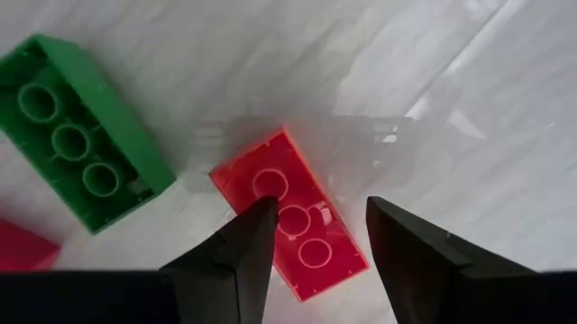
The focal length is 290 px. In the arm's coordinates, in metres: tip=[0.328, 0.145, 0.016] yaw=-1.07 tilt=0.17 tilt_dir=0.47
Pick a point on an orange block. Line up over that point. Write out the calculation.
Orange block: at (290, 216)
Where the gripper would land: (317, 211)
Gap right in the image ≈ -0.010 m
Gap up in the image ≈ -0.001 m
Image right, in the arm's axes = (cos(yaw), sin(yaw)) = (cos(-1.07), sin(-1.07)) = (0.480, -0.877)
Image up, in the arm's axes = (-sin(yaw), cos(yaw)) = (0.877, 0.480)
Move = gap right * image right + gap up * image up = -0.010 * (0.480, -0.877) + (-0.001) * (0.877, 0.480) = (-0.006, 0.008) m
New position = tip + move = (0.328, 0.145) + (-0.006, 0.008) = (0.322, 0.153) m
Length of the move = sqrt((-0.006)^2 + 0.008^2) = 0.010 m
Lined up already (within 0.02 m)? 0.010 < 0.02, so yes
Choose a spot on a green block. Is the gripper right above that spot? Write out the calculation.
Green block: at (81, 130)
Where the gripper would land: (317, 211)
Gap right in the image ≈ -0.078 m
Gap up in the image ≈ 0.031 m
Image right, in the arm's axes = (cos(yaw), sin(yaw)) = (cos(-1.07), sin(-1.07)) = (0.480, -0.877)
Image up, in the arm's axes = (-sin(yaw), cos(yaw)) = (0.877, 0.480)
Move = gap right * image right + gap up * image up = -0.078 * (0.480, -0.877) + 0.031 * (0.877, 0.480) = (-0.010, 0.083) m
New position = tip + move = (0.328, 0.145) + (-0.010, 0.083) = (0.318, 0.228) m
Length of the move = sqrt((-0.010)^2 + 0.083^2) = 0.084 m
Lined up (within 0.02 m)? 0.084 >= 0.02, so no
